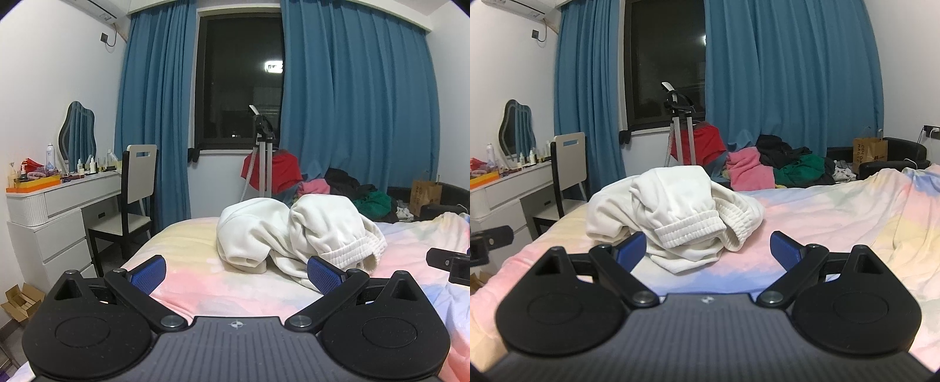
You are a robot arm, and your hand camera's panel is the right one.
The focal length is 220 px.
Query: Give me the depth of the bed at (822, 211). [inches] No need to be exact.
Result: Approximately 21 in
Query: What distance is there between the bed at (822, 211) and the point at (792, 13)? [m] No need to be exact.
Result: Approximately 1.84 m
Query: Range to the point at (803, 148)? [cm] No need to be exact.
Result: Approximately 145 cm
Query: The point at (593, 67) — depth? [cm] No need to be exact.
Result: Approximately 161 cm
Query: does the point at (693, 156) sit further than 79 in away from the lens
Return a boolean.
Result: False
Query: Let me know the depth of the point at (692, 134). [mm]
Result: Approximately 1429 mm
